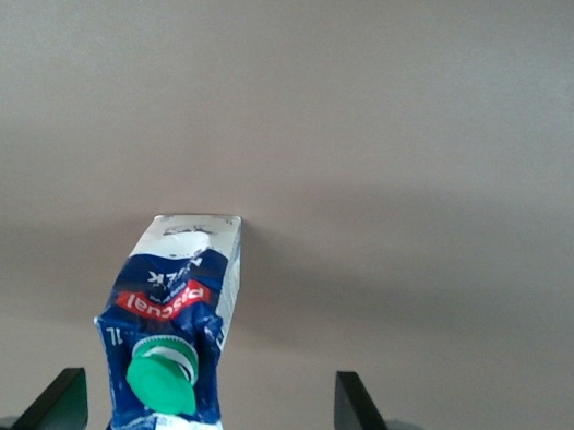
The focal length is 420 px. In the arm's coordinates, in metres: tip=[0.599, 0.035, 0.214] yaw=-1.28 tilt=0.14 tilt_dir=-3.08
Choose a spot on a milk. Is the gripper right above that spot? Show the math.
Milk: pixel (172, 345)
Going straight down, the gripper lands at: (221, 335)
Gap right in the picture ≈ -0.021 m
Gap up in the picture ≈ 0.001 m
Picture right, in the arm's axes = (cos(yaw), sin(yaw)) = (cos(-1.28), sin(-1.28)) = (0.287, -0.958)
Picture up, in the arm's axes = (-sin(yaw), cos(yaw)) = (0.958, 0.287)
Move = gap right × picture right + gap up × picture up = -0.021 × (0.287, -0.958) + 0.001 × (0.958, 0.287) = (-0.005, 0.020) m
Target = tip + move = (0.599, 0.035) + (-0.005, 0.020) = (0.594, 0.055) m
Distance to move = √((-0.005)² + 0.020²) = 0.021 m
Lined up (within 0.02 m)? 0.021 ≥ 0.02, so no
